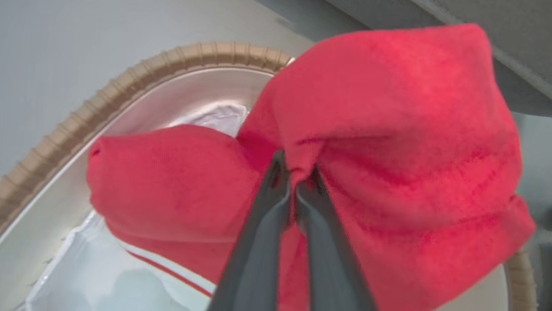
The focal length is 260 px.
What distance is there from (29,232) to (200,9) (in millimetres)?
290

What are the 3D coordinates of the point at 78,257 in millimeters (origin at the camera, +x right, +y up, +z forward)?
(-102, -52, 132)

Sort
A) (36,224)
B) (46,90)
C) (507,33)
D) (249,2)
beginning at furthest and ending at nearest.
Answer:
(249,2) > (46,90) > (507,33) > (36,224)

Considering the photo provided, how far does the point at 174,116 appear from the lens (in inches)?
5.39

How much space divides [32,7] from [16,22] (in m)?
0.03

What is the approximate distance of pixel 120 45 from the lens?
0.27 meters

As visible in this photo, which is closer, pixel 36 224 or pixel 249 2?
pixel 36 224

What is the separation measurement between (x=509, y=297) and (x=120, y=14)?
41.5cm

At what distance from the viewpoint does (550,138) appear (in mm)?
359

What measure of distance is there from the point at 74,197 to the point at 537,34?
12.39 inches

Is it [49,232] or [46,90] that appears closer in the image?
[49,232]

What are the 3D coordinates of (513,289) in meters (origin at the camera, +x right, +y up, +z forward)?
(0.127, -0.072, 0.128)

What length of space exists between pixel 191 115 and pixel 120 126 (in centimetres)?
3.8

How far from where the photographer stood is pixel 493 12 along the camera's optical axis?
0.579 ft

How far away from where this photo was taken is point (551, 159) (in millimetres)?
350

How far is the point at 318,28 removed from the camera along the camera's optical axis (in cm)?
32.5

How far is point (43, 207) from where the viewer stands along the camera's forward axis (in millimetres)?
102

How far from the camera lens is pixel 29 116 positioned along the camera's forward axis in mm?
242

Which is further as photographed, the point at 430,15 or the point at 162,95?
the point at 430,15

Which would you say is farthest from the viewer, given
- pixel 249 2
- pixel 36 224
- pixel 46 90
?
pixel 249 2

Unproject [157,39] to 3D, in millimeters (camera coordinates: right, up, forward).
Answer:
(-134, 132, 283)

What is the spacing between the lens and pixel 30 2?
26.5 cm

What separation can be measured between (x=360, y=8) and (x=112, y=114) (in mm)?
245
